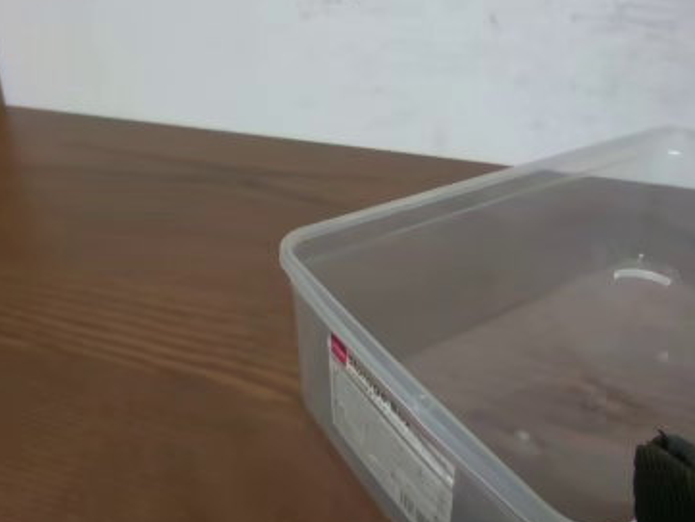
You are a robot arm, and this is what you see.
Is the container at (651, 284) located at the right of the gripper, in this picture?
Yes

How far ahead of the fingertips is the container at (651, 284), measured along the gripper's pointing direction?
31.6 centimetres in the pointing direction.

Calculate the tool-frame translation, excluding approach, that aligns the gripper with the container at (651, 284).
It's 22.6 centimetres right and 14.6 centimetres down in the gripper's frame.

